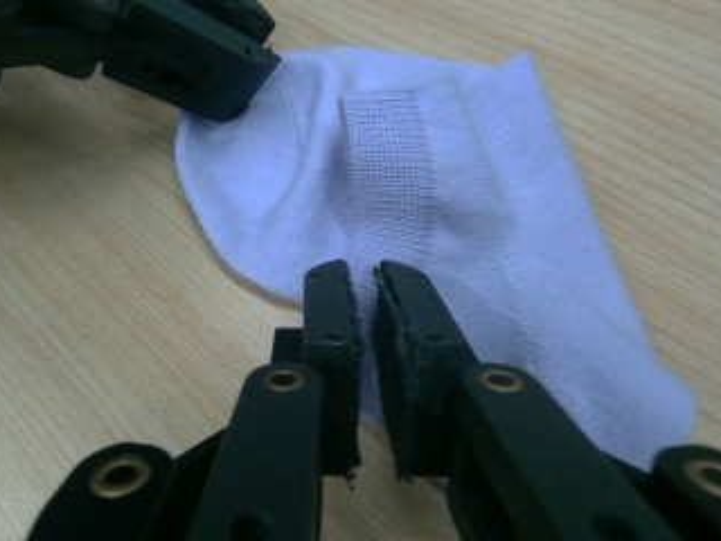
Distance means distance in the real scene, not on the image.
distance between the spot at pixel 528,129 and the spot at pixel 458,449:
0.068 m
camera depth of the spot at pixel 494,224:
0.095 m
the spot at pixel 131,46 rearward offset from the spot at pixel 661,422:
0.027 m
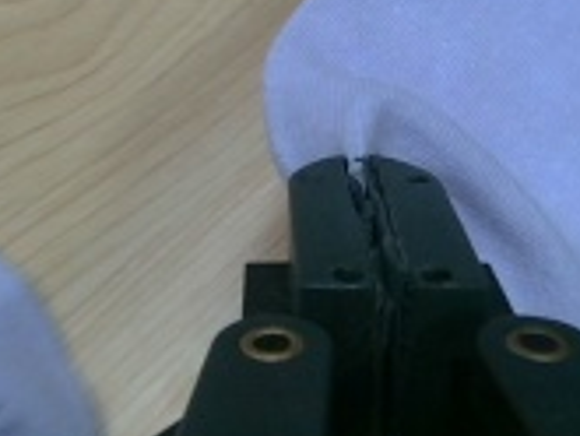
distance between the spot at pixel 96,216 and the spot at pixel 451,167:
0.080 m
camera depth of the spot at pixel 159,75:
0.181 m
the spot at pixel 574,58 rearward offset from the spot at pixel 451,167:
0.025 m
